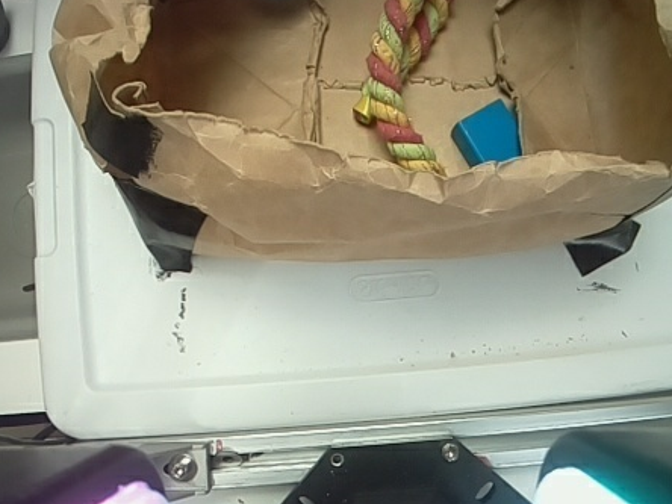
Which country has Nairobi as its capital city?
Kenya
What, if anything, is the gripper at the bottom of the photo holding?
Nothing
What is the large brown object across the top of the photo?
An open paper bag
Which is at a greater distance from the camera, pixel (291, 47) or pixel (380, 247)?
pixel (291, 47)
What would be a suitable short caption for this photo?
Rope and blue block in a paper bag
Depth to pixel (173, 17), please. [cm] Leave out the unit.
29.8
How far does pixel (565, 11) lie from the point of view of this shot? [cm] Leave out the unit.
28.8
